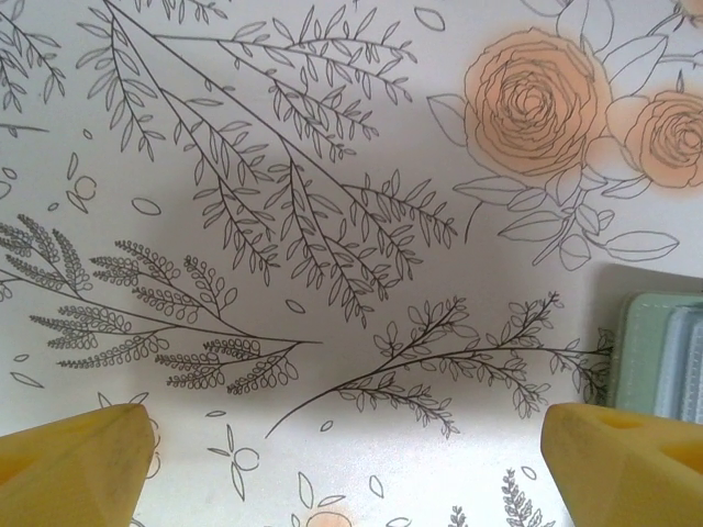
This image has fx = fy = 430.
Would the holder seen at [659, 351] remain out ahead of the end effector after it moves 2 inches forward?
Nope
Quick one: is the holder seen at [659, 351] leftward of the tool tip?
Nope
